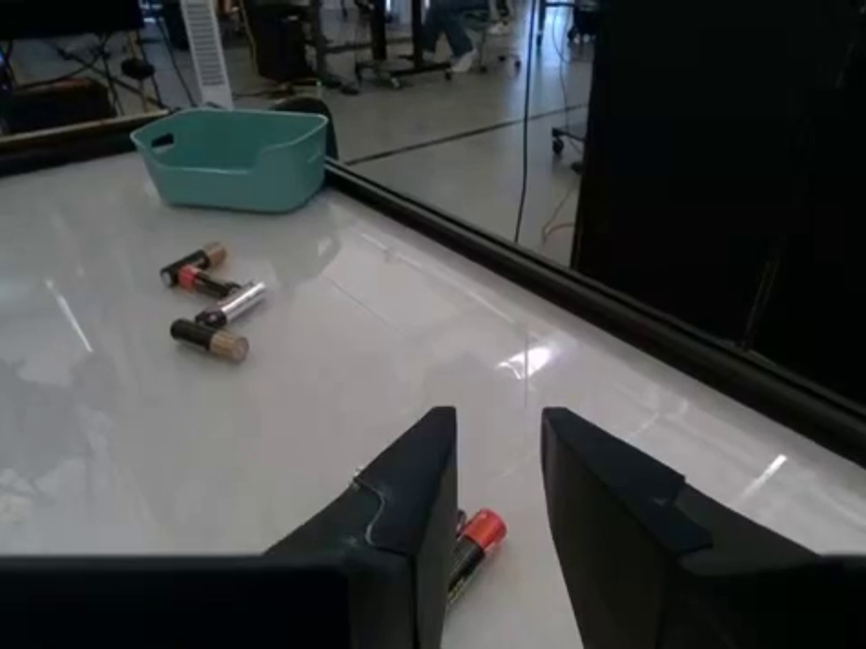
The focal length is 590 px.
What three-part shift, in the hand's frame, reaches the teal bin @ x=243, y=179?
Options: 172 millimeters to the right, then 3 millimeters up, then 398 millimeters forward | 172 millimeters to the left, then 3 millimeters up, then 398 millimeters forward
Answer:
172 millimeters to the left, then 3 millimeters up, then 398 millimeters forward
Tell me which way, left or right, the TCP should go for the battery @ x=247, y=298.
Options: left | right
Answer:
left
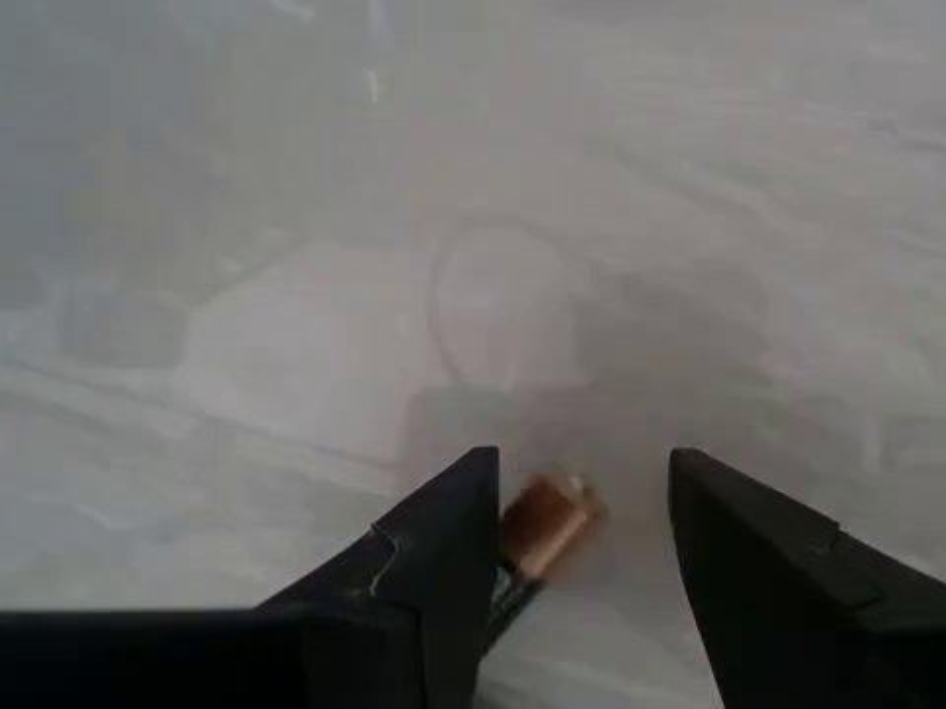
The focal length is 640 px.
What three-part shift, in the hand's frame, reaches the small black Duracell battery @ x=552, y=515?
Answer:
6 millimeters to the left, then 10 millimeters down, then 0 millimeters back
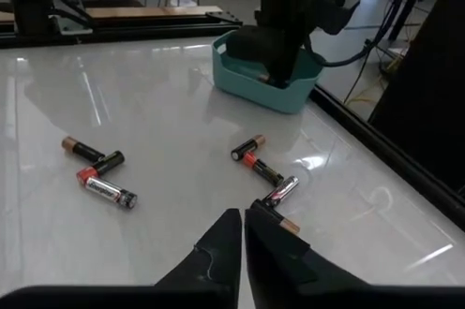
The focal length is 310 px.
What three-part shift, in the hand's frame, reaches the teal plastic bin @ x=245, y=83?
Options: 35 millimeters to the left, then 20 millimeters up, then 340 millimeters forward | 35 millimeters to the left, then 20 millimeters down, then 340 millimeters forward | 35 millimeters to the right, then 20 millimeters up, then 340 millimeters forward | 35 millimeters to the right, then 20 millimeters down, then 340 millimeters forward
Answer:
35 millimeters to the right, then 20 millimeters up, then 340 millimeters forward
